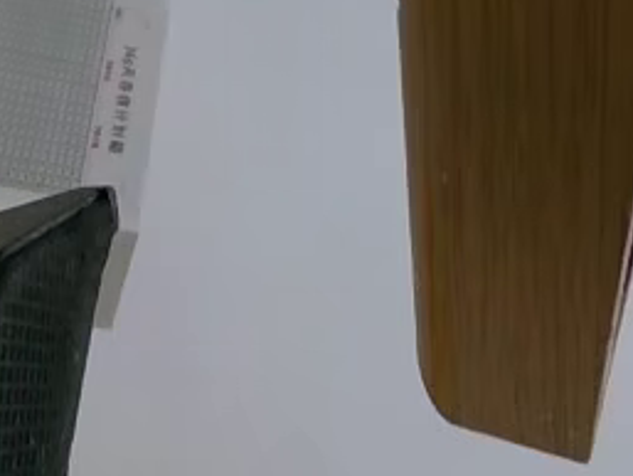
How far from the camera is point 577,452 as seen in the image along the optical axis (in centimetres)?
15.6

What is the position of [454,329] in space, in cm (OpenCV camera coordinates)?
(1.9, 1.2, 13.2)

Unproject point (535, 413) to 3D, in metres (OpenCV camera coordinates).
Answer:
(0.033, 0.026, 0.147)

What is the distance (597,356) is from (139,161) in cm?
39.5

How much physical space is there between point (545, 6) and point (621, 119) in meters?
0.016

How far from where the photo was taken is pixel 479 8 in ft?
0.298

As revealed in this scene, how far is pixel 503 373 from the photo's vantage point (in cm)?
13.8

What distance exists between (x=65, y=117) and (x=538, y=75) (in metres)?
0.431

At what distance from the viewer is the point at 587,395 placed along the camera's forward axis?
0.462 ft

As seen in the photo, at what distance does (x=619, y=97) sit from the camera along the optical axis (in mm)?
95

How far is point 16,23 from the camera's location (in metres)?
0.513

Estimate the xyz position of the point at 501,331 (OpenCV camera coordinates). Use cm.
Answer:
(2.5, 1.2, 12.9)

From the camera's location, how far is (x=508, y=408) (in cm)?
14.7

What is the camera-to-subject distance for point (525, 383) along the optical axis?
0.140 m

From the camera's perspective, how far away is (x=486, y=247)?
0.382ft
